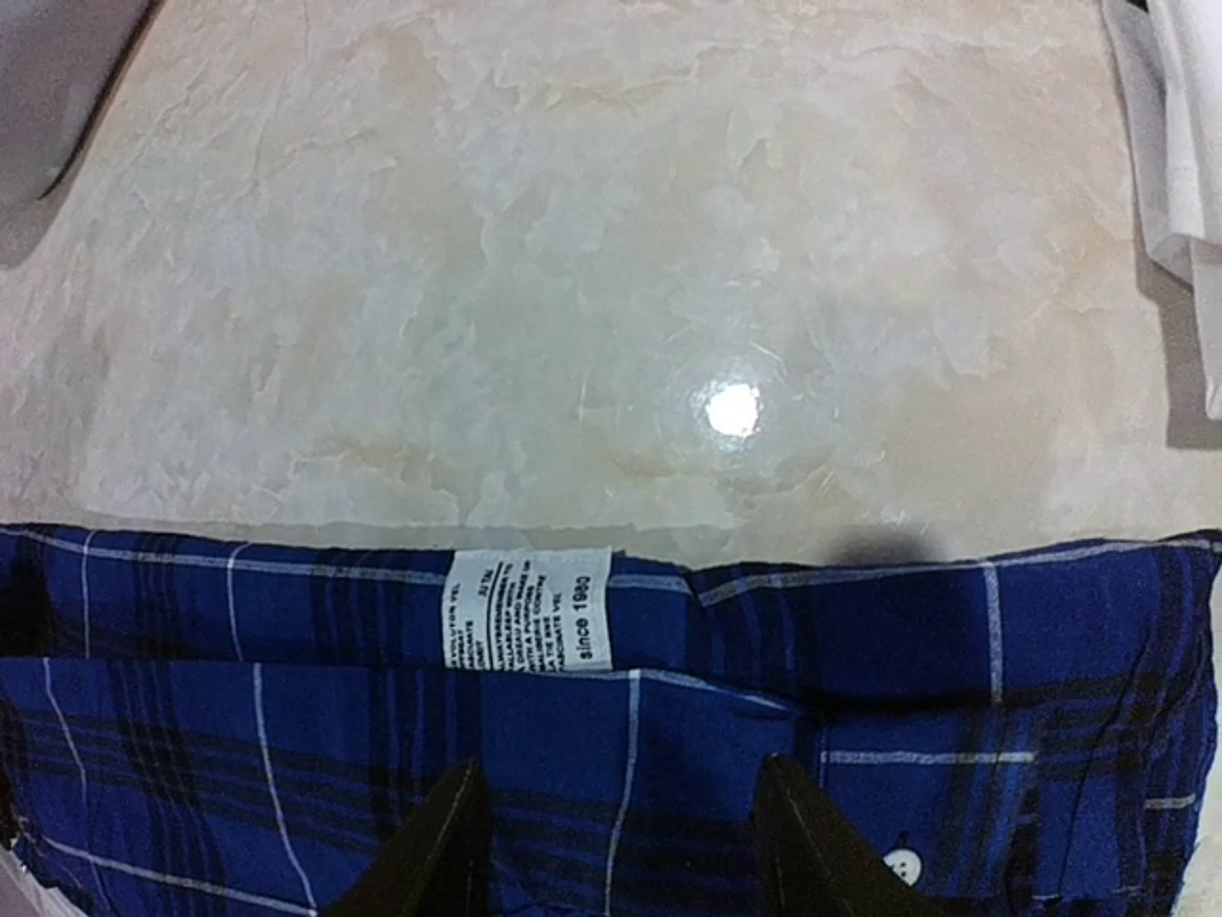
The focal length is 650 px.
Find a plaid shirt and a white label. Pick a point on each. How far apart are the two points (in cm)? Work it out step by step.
Plaid shirt: pixel (231, 717), depth ≈ 18.5 cm
White label: pixel (520, 610), depth ≈ 17.4 cm
Difference in the image plane ≈ 11.6 cm
Depth difference = 18.5 - 17.4 = 1.1 cm
Distance = sqrt(difference in the image plane^2 + depth difference^2) = sqrt(11.6^2 + 1.1^2) = 11.7 cm
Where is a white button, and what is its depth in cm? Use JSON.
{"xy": [909, 858], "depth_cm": 13.0}
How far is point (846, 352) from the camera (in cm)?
17.6
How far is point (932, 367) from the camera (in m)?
0.168
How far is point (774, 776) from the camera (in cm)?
8.4
